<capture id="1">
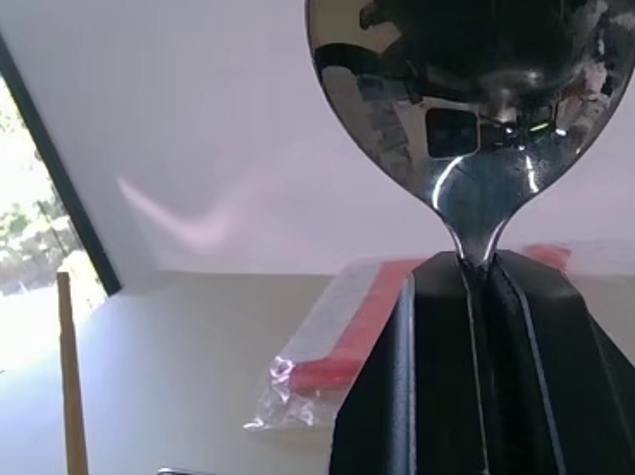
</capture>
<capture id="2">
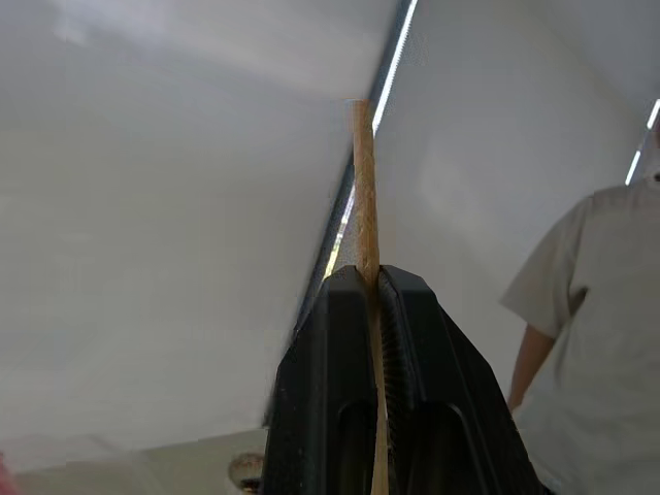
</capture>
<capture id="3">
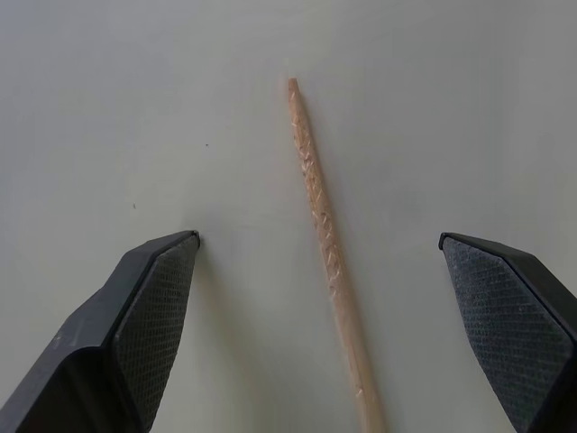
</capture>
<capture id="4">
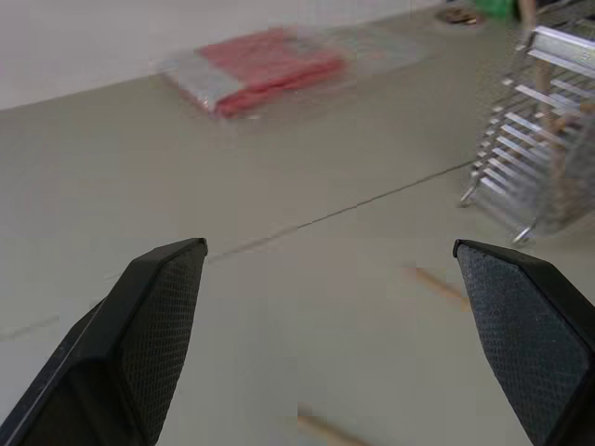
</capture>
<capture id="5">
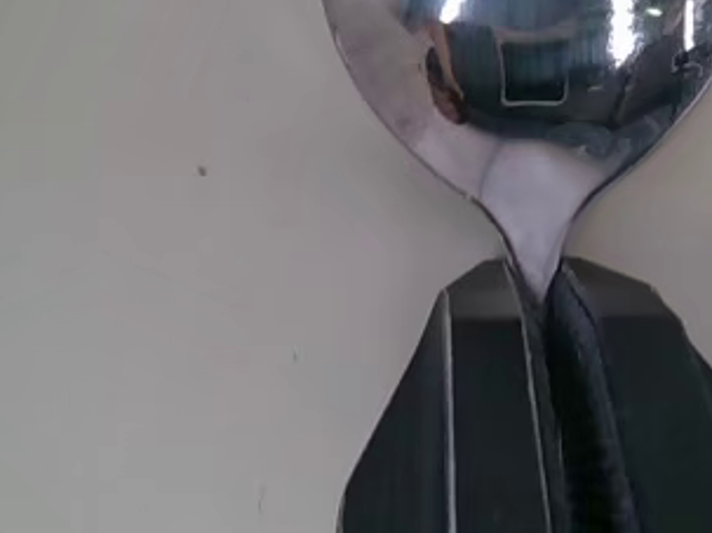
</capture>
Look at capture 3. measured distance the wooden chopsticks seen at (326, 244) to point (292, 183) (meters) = 0.02
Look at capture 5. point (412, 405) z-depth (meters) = 0.07
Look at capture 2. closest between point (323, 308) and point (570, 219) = point (323, 308)
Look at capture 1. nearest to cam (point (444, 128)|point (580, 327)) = point (580, 327)
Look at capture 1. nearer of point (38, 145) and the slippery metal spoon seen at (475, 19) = slippery metal spoon seen at (475, 19)
